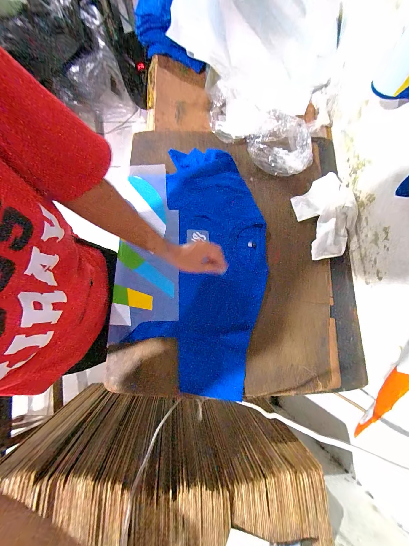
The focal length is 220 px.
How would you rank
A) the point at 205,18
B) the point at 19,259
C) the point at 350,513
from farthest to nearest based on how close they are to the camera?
the point at 205,18, the point at 350,513, the point at 19,259

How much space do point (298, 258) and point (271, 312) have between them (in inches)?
7.03

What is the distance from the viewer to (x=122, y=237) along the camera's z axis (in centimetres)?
46.1

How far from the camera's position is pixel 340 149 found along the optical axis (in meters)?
0.700

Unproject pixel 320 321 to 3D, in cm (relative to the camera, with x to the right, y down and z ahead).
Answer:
(32.3, 13.4, 59.8)

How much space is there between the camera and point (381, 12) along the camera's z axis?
1.841 ft

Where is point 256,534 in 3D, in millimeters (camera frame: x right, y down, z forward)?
(108, 542, 446)

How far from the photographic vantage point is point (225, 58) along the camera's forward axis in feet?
2.410

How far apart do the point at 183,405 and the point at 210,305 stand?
0.470 meters

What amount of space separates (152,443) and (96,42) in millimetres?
2264

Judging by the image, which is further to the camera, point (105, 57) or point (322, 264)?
point (105, 57)

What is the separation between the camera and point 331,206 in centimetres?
64.2

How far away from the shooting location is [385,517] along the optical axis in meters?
0.506

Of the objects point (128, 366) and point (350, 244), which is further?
point (350, 244)

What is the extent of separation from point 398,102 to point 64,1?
6.020 ft

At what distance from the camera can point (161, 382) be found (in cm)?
54.8

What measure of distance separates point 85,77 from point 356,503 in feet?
8.231

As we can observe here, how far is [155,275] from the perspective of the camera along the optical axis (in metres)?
0.609

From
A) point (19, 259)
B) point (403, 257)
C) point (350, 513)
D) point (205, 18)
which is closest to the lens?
point (19, 259)

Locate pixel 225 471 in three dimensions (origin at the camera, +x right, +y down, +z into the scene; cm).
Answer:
(5.1, 47.6, 51.6)

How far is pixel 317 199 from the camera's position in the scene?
2.166 feet

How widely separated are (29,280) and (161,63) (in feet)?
3.187

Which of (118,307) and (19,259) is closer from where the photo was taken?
(19,259)
